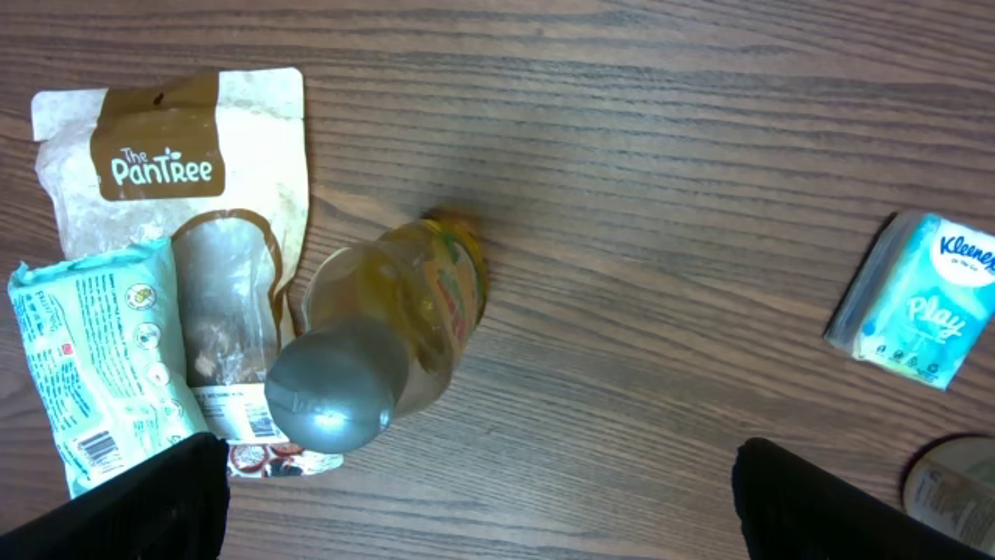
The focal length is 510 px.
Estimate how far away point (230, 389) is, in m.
0.267
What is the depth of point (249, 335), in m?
0.268
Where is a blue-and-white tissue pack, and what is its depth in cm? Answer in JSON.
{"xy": [919, 299], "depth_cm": 23.4}
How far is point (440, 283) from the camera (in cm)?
18.6
